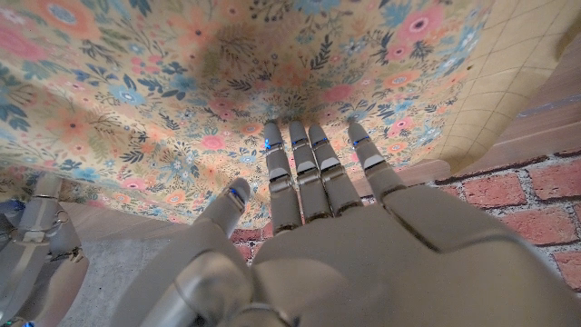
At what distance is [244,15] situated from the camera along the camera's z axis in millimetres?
90

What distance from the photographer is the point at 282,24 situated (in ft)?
0.31

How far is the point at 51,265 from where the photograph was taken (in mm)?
214

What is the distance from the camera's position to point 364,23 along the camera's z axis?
0.328ft

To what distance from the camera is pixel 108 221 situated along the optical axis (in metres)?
0.45

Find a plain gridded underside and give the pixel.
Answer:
[526,83]

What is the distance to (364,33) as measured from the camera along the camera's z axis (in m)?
0.10

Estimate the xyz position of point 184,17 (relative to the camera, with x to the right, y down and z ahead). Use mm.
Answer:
(-45, -61, 89)

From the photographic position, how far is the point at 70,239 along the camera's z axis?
23.5 cm

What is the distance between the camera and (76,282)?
0.763ft
